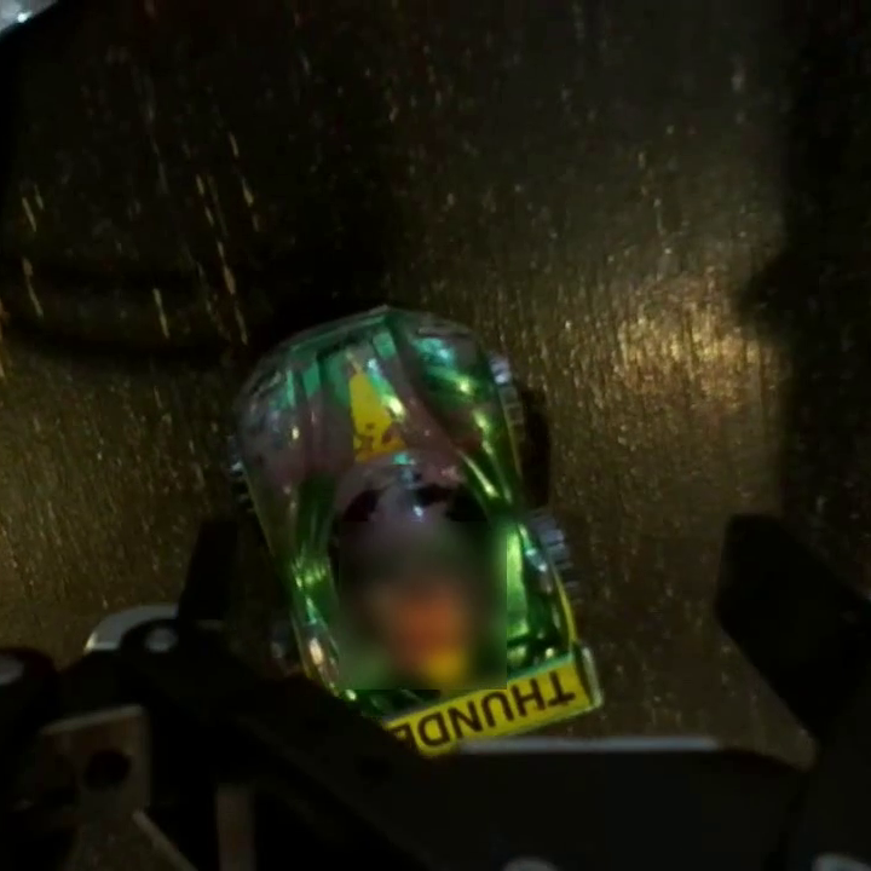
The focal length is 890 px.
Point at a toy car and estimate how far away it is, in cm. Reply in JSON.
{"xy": [376, 443], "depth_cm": 15.8}
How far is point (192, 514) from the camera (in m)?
0.200
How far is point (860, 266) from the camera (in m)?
0.192
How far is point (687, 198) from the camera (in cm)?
18.7
